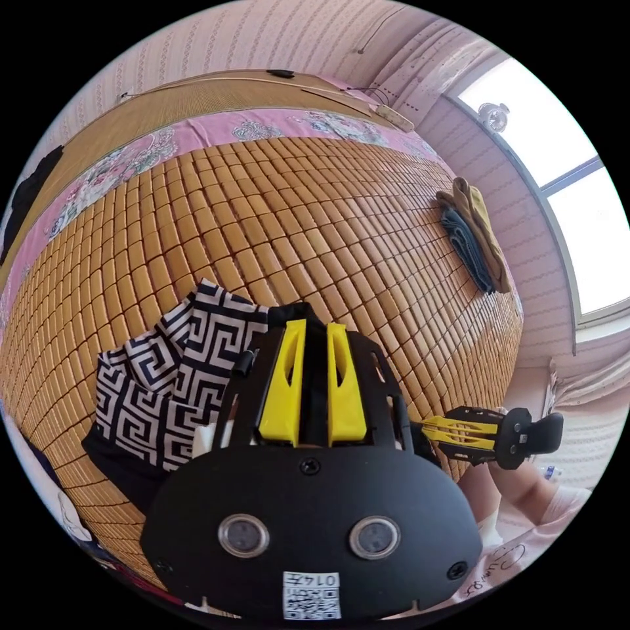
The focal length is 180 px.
**Question:** I want to know how far pixel (216, 380) is from the camera. Roughly is fine. Say it as you would aloud.
**Answer:** fifteen centimetres

**Question:** More than 6.7 centimetres between the camera and pixel (197, 335)?
**Answer:** yes

**Question:** Straight-line distance, pixel (216, 380) to pixel (213, 360)? Roughly is fine. Say it as you would aloud.
**Answer:** two centimetres

**Question:** Estimate the real-world distance between pixel (213, 378) and pixel (197, 335). Roughly is fine. Say it as you would aloud.
**Answer:** four centimetres

